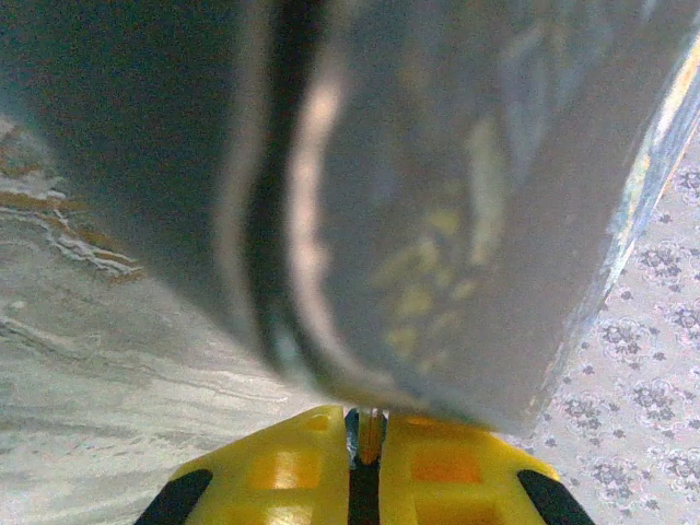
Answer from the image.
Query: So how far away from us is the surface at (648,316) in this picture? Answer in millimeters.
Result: about 572 millimeters
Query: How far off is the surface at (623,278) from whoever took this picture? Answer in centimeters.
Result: about 59.3 centimeters
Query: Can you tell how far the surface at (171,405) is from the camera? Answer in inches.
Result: about 4.5 inches
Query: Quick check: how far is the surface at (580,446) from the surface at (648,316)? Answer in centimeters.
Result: about 20.0 centimeters
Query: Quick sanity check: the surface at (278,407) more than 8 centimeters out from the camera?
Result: yes
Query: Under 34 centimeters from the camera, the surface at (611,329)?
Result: no
